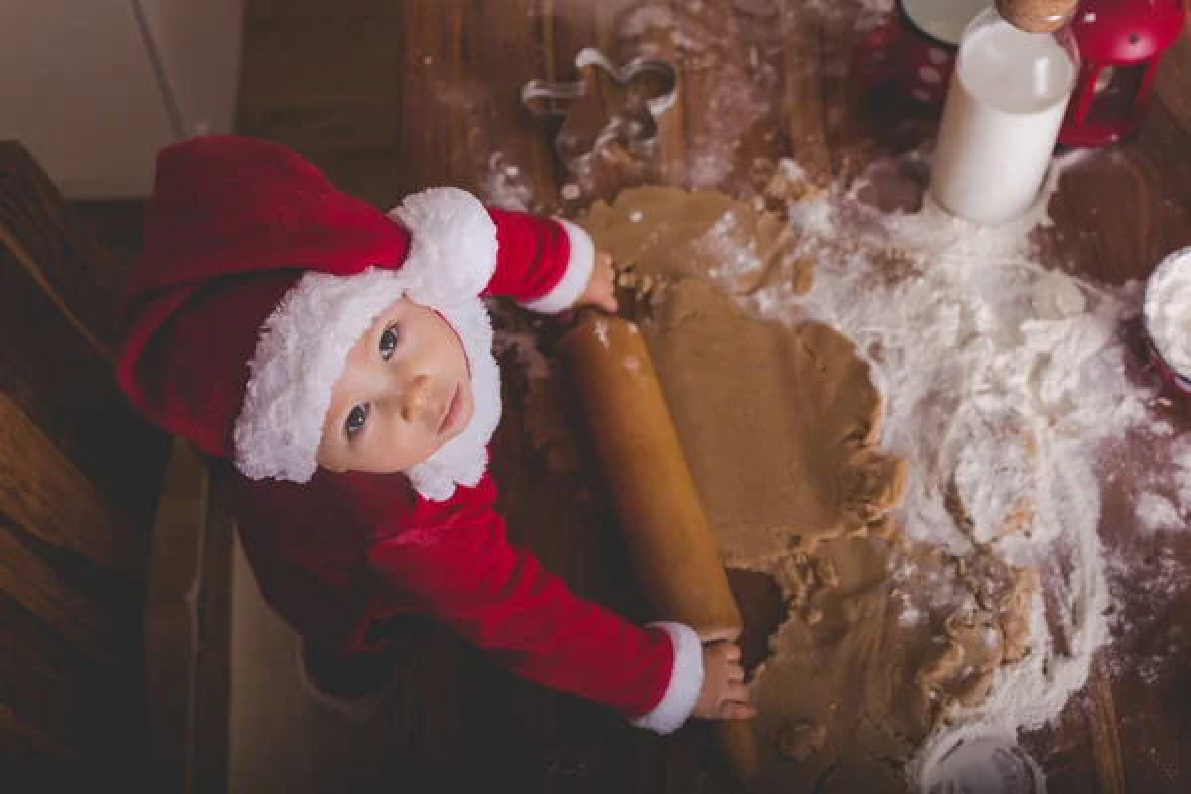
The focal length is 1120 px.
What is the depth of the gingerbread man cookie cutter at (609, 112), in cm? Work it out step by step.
Edges: (520, 97), (677, 97)
Physical size across the line of sight ≈ 16.2 cm
Size in pixels = 677 - 520 = 157 px
Depth = focal length · physical size / size in pixels = 1120 · 16.2 / 157 = 115.6 cm
